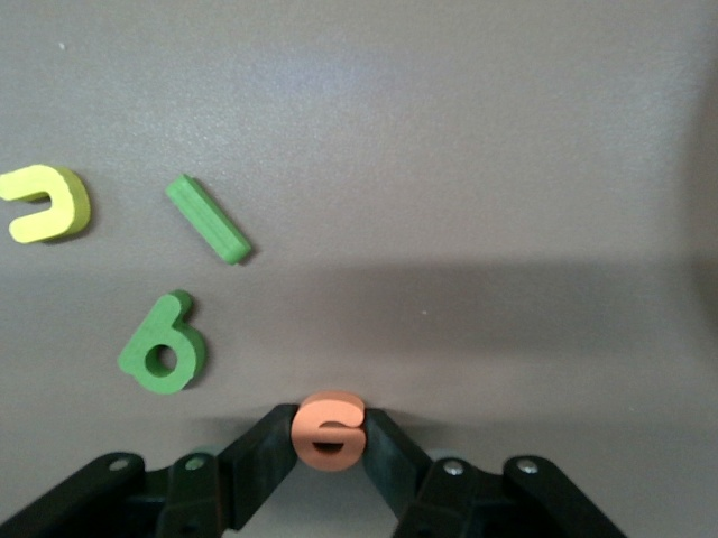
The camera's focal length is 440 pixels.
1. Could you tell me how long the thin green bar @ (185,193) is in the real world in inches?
The longest measurement of the thin green bar @ (185,193) is around 1.3 in.
